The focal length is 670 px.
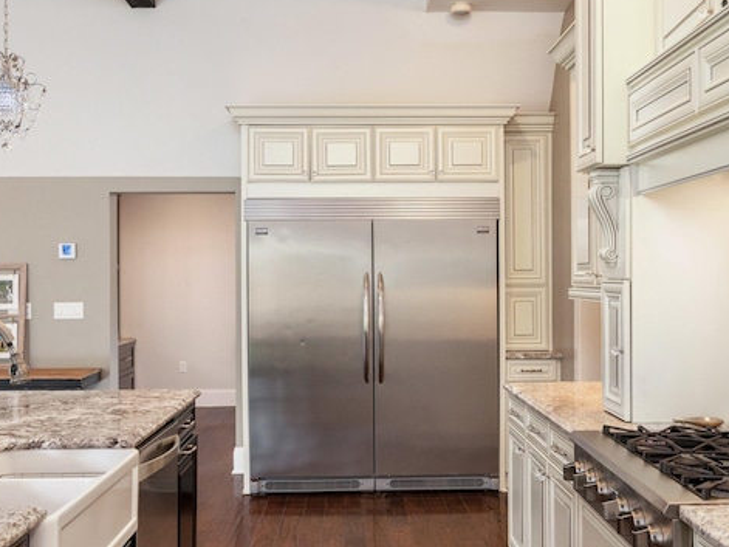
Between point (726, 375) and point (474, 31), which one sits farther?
point (474, 31)

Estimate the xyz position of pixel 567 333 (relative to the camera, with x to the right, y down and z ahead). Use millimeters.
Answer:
(1354, 404, 4431)

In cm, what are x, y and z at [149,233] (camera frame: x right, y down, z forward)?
(-234, -44, 730)

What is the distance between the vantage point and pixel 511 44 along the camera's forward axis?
185 inches

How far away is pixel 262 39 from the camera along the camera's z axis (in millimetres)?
4648

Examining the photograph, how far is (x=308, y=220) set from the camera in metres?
4.35

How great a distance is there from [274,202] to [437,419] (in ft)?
5.81

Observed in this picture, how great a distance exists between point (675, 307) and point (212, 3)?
11.8 feet

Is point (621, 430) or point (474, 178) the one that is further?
point (474, 178)

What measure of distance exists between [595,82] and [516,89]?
2347 mm

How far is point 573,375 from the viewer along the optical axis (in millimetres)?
4303

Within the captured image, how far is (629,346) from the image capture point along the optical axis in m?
2.46

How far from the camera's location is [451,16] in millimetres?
4641

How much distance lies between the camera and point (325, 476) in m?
4.37

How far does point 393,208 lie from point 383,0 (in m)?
1.44

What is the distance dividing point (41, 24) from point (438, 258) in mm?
3136

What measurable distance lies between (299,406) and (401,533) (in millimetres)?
1068

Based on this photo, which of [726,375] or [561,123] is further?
[561,123]

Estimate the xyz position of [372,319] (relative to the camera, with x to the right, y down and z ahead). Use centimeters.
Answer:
(5, 30, 432)

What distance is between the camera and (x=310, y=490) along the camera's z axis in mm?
4389

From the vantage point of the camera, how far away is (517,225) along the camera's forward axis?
15.5 feet
